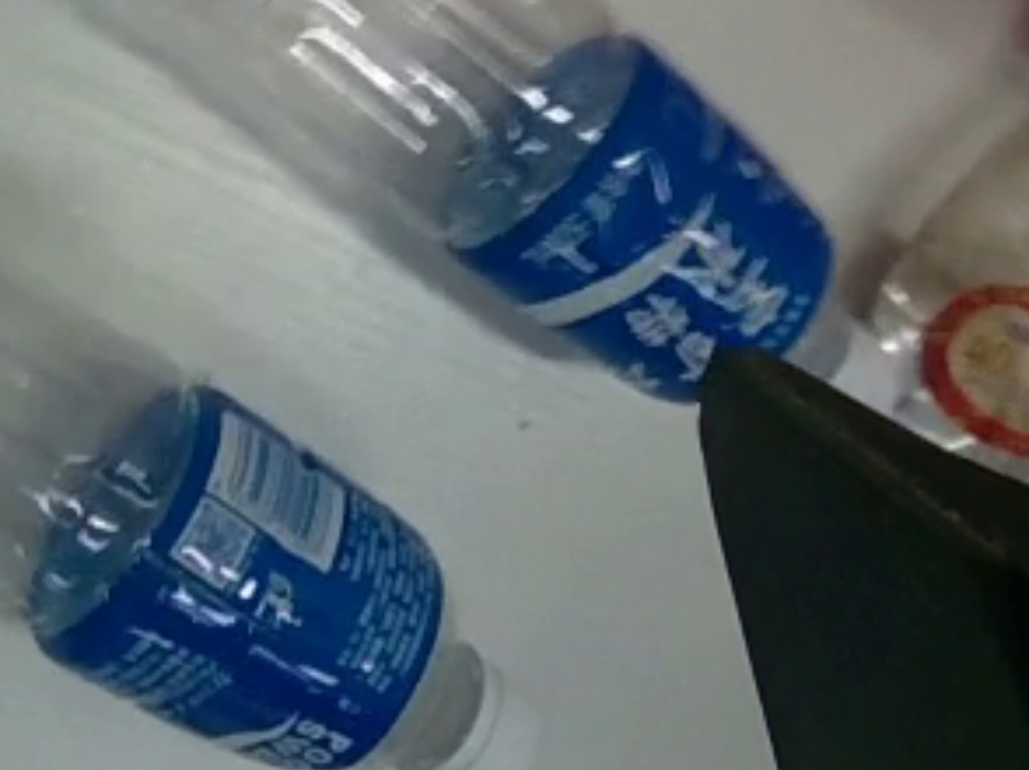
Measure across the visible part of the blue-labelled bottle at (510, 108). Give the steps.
Physical size ~ 7.5 cm
Edges: (405, 233), (597, 6)
Size in the image = sqrt((597 - 405)**2 + (233 - 6)**2) = 297 px
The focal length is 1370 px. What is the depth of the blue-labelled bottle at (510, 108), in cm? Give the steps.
Distance = focal length * physical size / size in the image = 1370 * 7.5 / 297 = 34.6 cm
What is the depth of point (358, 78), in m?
0.321
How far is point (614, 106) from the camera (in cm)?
28.2
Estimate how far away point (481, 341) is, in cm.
33.9
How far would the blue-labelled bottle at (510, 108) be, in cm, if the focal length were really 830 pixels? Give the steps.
Distance = focal length * physical size / size in the image = 830 * 7.5 / 297 = 21.0 cm
